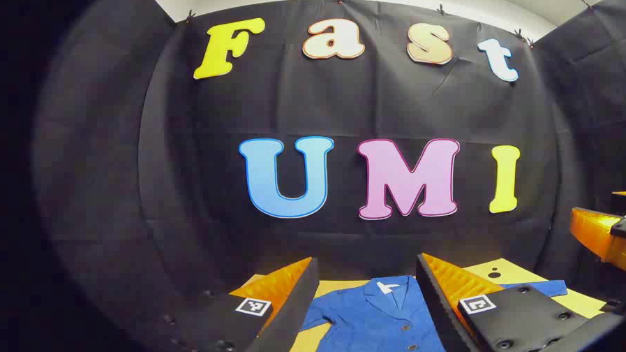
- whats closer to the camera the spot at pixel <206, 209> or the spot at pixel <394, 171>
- When the spot at pixel <206, 209> and the spot at pixel <394, 171> are compared by distance to the camera, the closer is the spot at pixel <394, 171>.
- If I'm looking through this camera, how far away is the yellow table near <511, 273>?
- Judging by eye, the yellow table near <511, 273> is 55.6 centimeters from the camera.
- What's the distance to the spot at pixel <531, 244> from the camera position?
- Seen from the camera, the spot at pixel <531, 244> lies at a depth of 61.8 centimeters.
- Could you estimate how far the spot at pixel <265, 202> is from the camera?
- The camera is separated from the spot at pixel <265, 202> by 80.4 centimeters.
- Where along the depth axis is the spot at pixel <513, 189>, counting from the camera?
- The picture puts the spot at pixel <513, 189> at a depth of 63.1 centimeters.
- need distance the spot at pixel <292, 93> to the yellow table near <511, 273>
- The vector from the spot at pixel <292, 93> to the yellow table near <511, 273> has a length of 120.8 centimeters.
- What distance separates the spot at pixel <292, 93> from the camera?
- The spot at pixel <292, 93> sits 76.1 centimeters from the camera.
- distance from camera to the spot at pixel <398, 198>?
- Looking through the camera, the spot at pixel <398, 198> is about 72.3 centimeters away.
